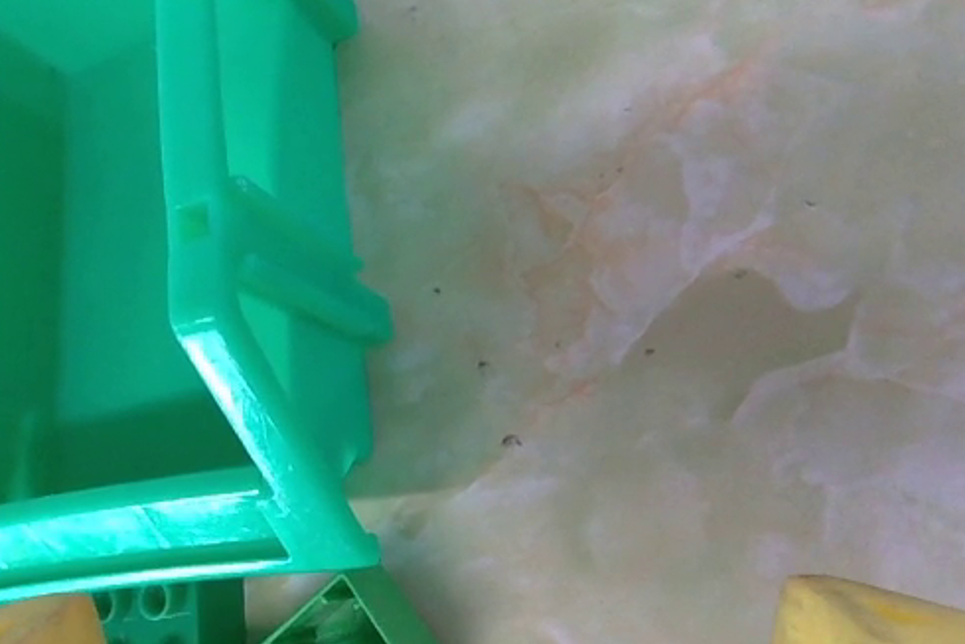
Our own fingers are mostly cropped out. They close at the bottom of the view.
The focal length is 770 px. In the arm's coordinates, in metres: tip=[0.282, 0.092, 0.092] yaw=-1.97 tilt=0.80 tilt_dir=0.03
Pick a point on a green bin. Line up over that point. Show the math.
Green bin: at (81, 315)
Where the gripper would land: (585, 585)
Offset right in the image ~ -0.146 m
Offset up in the image ~ 0.078 m
Image right, in the arm's axes = (cos(yaw), sin(yaw)) = (cos(-1.97), sin(-1.97)) = (-0.389, -0.921)
Image up, in the arm's axes = (-sin(yaw), cos(yaw)) = (0.921, -0.389)
Move = offset right * image right + offset up * image up = -0.146 * (-0.389, -0.921) + 0.078 * (0.921, -0.389) = (0.129, 0.104) m
New position = tip + move = (0.282, 0.092) + (0.129, 0.104) = (0.411, 0.196) m
Distance to move = sqrt(0.129**2 + 0.104**2) = 0.166 m
Lined up to begin with (within 0.02 m)? 0.166 >= 0.02, so no
